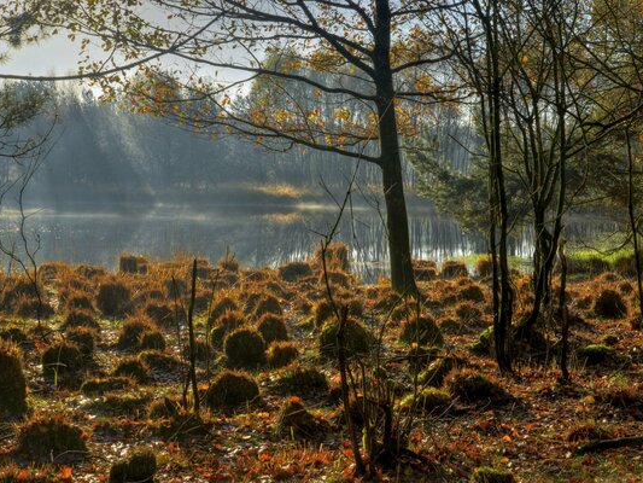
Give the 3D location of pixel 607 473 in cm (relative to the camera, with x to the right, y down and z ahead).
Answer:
(155, 126, 374)

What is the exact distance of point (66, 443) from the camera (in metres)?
4.67

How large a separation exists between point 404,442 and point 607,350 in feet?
9.77

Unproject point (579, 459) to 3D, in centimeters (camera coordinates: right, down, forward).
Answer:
(149, 125, 398)

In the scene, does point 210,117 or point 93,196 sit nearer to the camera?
point 210,117

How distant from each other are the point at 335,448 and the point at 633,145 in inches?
504

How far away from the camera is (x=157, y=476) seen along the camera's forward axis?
4314 mm

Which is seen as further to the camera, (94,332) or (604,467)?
(94,332)

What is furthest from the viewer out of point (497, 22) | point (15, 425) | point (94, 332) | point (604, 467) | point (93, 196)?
point (93, 196)

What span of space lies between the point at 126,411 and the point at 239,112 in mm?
7034

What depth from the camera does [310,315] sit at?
9.89 meters

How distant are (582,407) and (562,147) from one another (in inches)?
78.1

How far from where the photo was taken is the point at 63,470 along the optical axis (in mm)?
4234

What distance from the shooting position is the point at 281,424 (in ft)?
16.5

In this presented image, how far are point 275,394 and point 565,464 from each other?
2.86 m

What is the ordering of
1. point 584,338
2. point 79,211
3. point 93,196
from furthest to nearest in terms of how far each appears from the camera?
point 93,196 → point 79,211 → point 584,338

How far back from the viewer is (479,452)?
423cm

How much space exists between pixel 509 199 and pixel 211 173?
47.4 metres

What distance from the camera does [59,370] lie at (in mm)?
6946

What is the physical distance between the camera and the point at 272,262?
21.7 m

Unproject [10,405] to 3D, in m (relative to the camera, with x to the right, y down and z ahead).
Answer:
(-2.50, 1.31, 5.54)

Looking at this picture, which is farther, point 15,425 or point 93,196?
point 93,196

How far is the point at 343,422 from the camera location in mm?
5133
